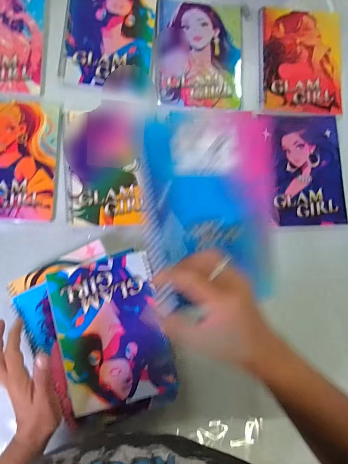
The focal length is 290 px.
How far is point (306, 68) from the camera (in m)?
0.514
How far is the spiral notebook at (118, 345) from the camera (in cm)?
40.1
